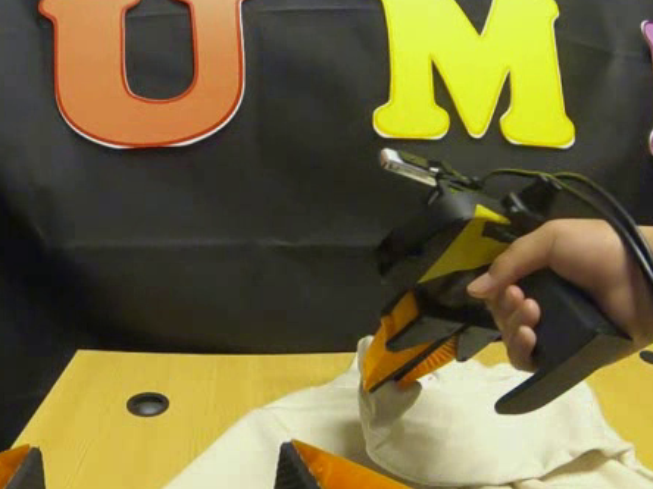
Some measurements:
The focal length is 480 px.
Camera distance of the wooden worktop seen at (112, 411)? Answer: 47.9 cm.
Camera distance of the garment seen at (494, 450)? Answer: 42.1 cm.
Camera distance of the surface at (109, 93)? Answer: 56.6 cm.
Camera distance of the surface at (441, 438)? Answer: 43.9 cm.
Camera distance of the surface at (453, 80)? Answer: 61.9 cm.
